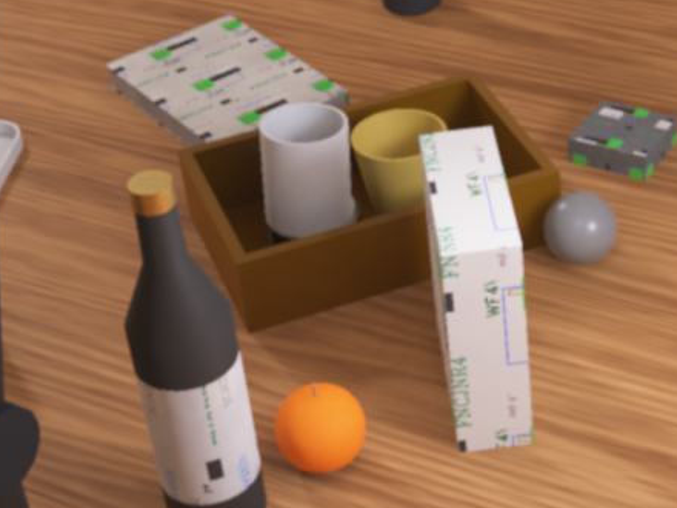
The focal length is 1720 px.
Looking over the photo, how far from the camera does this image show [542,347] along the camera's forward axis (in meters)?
1.439

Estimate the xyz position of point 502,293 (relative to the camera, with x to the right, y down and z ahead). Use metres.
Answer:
(0.120, 0.029, 1.256)

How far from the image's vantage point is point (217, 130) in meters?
1.727

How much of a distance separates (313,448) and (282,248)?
0.727 ft

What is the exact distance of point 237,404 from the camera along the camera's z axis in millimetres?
1244

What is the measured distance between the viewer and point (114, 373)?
4.841ft

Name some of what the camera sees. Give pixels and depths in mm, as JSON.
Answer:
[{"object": "box", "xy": [623, 139], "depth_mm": 1632}, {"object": "mug", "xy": [305, 170], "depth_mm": 1492}, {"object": "bottle", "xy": [190, 377], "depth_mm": 1205}]

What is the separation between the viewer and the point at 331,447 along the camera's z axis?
4.293 ft

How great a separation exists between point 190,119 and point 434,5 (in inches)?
13.69

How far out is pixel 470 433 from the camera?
1334mm

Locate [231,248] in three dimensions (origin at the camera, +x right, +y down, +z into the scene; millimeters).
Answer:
(-91, -5, 1474)

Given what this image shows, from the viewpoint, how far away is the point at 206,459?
4.101 ft

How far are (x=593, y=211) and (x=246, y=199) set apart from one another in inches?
13.85

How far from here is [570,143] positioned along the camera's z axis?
1.646m
